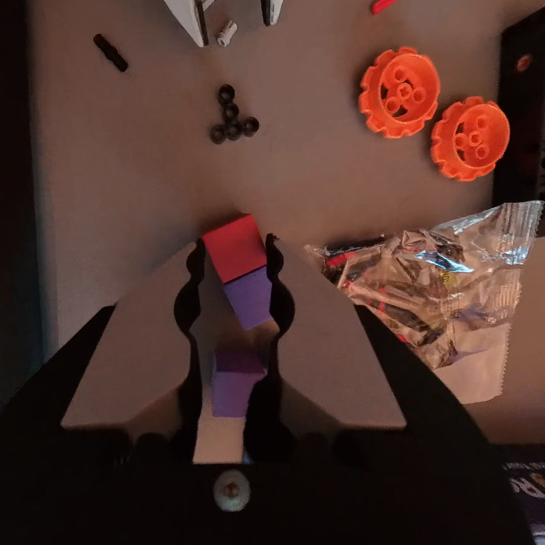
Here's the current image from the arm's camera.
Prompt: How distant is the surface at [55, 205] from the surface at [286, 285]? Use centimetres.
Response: around 12.3 centimetres

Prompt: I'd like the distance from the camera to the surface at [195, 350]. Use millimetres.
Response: around 77 millimetres

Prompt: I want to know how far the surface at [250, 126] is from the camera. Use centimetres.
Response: around 15.5 centimetres

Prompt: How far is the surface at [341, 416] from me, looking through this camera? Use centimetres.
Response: around 6.6 centimetres

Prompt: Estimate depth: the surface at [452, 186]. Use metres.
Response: around 0.189 metres

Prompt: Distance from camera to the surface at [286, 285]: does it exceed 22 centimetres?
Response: no

